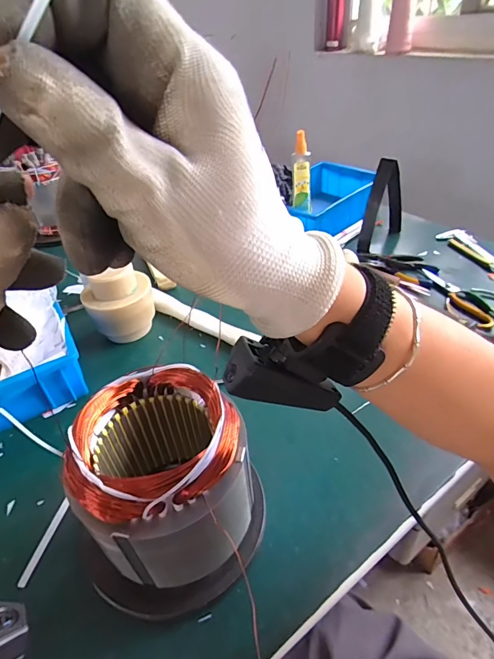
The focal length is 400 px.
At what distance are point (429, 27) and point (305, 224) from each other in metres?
1.02

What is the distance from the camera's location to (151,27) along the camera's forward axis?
112mm

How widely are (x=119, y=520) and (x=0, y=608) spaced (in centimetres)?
12.8

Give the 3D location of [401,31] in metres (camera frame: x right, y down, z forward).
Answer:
(0.482, -0.931, 1.242)

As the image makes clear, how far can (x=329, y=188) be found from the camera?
1.11 metres

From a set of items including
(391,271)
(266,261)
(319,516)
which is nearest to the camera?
(266,261)

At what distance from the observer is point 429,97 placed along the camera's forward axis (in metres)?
1.29

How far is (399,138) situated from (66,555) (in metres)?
1.64

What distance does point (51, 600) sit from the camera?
0.39 metres

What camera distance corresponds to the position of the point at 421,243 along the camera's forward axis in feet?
3.10

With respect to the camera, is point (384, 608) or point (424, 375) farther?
point (384, 608)

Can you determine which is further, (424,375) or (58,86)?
(424,375)

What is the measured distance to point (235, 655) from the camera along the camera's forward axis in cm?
34.6

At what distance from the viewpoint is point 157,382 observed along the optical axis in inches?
15.24

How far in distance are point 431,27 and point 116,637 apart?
1.75 meters

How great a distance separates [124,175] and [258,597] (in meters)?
0.40

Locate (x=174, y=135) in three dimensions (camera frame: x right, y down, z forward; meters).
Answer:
(-0.023, -0.061, 0.125)

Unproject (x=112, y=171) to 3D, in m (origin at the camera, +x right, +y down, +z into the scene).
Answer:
(-0.039, -0.045, 0.114)

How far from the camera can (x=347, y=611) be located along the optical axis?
461 millimetres

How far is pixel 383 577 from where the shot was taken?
106.9 cm

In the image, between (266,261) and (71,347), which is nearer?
(266,261)

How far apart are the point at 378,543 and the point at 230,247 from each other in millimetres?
395

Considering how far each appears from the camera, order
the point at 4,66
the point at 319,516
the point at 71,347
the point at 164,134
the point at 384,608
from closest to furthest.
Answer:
the point at 4,66 → the point at 164,134 → the point at 319,516 → the point at 71,347 → the point at 384,608
